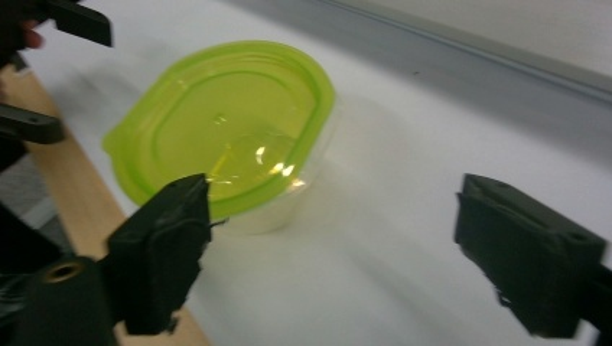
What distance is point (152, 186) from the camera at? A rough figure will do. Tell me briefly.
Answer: 0.14 metres.
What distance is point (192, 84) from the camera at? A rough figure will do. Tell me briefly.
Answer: 0.17 metres.
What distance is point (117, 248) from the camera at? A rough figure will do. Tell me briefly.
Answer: 0.06 metres.
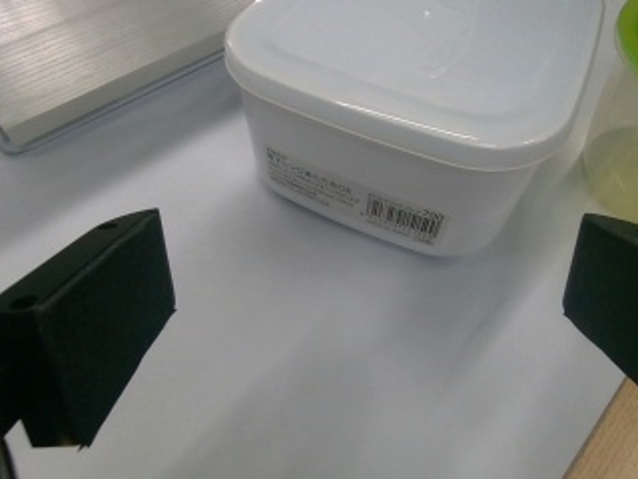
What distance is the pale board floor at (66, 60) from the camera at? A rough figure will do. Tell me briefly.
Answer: 0.22 metres.
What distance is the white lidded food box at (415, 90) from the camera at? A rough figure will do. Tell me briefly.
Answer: 0.13 metres.
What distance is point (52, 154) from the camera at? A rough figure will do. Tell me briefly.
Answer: 0.20 metres.
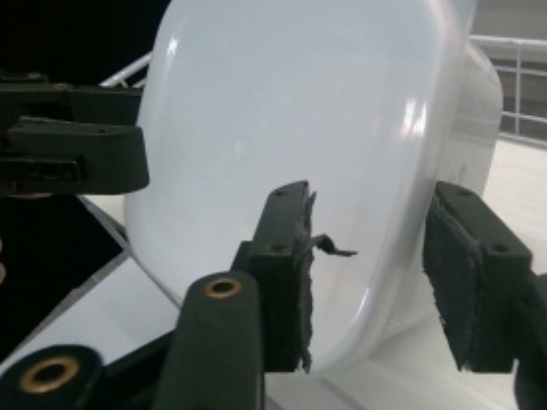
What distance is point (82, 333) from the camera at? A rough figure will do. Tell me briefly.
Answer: 0.51 metres.
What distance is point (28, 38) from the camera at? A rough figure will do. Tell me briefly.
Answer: 0.93 metres.
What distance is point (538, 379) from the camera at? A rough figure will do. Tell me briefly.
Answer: 0.06 metres.
